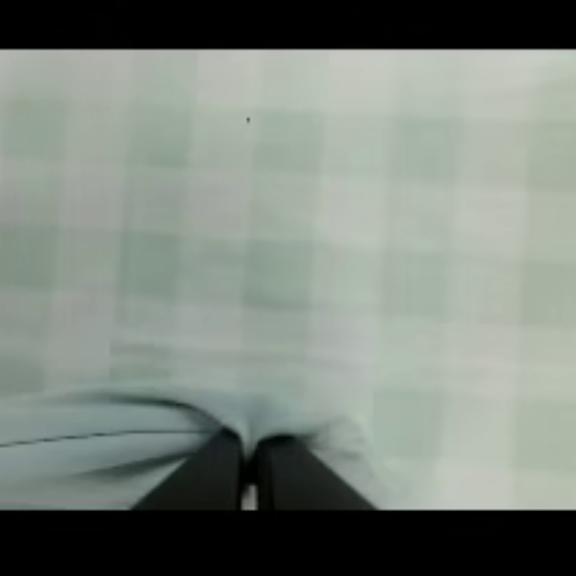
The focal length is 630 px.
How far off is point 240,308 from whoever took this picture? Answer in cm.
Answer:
37.8
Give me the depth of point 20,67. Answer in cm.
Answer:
39.4
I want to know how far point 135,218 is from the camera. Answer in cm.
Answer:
38.5
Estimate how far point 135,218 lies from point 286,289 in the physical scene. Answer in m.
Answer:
0.103
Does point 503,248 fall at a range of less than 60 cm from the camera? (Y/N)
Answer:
Y.
